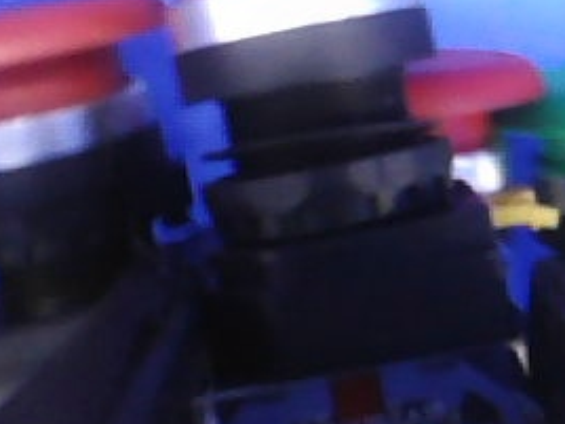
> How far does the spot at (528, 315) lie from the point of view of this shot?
Roughly 4.6in.
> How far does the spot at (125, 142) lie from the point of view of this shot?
Roughly 5.5in.
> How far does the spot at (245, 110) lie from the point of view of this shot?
Roughly 4.4in.
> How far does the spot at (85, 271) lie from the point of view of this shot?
Roughly 5.5in.
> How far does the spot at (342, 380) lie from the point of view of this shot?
Roughly 4.2in.
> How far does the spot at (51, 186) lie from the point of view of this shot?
Roughly 5.4in.
